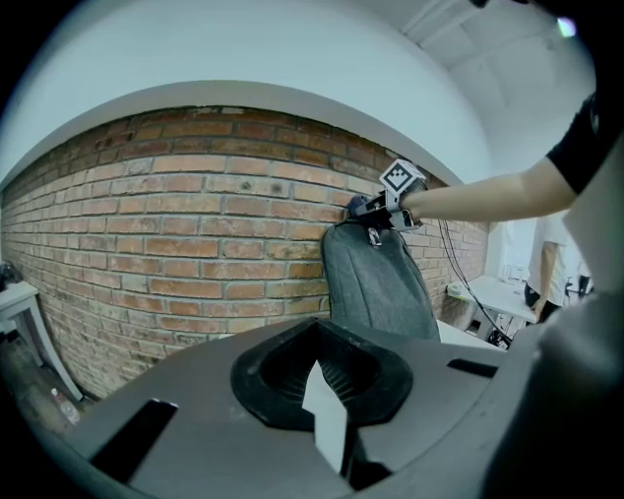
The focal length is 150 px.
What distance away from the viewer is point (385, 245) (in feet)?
1.32

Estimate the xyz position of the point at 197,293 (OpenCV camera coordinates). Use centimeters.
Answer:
(-31.8, 12.4, 34.5)

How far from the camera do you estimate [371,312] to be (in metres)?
0.25

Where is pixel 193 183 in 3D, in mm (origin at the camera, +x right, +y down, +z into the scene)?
(-317, -175, 315)

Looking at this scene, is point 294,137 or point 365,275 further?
point 294,137

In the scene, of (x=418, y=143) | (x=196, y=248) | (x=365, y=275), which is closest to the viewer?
(x=365, y=275)

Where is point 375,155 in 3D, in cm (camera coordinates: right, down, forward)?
(24.2, -35.9, 48.4)

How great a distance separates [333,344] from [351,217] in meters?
0.40

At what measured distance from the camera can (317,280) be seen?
1.499ft

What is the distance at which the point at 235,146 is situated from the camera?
1.107 ft

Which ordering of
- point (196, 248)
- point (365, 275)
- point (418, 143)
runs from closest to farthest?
point (365, 275)
point (196, 248)
point (418, 143)

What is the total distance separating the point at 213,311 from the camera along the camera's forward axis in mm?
363

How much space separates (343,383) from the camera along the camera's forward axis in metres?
0.08

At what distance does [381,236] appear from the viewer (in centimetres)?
42.2

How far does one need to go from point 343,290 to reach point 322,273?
7.29 inches

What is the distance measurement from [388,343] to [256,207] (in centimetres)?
40.1

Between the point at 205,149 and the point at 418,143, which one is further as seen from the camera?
the point at 418,143

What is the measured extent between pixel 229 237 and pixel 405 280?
1.497 ft

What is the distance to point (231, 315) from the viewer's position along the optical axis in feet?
1.25

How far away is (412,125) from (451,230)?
72.1cm

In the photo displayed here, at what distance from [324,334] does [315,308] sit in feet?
1.29

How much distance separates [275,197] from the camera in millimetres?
392
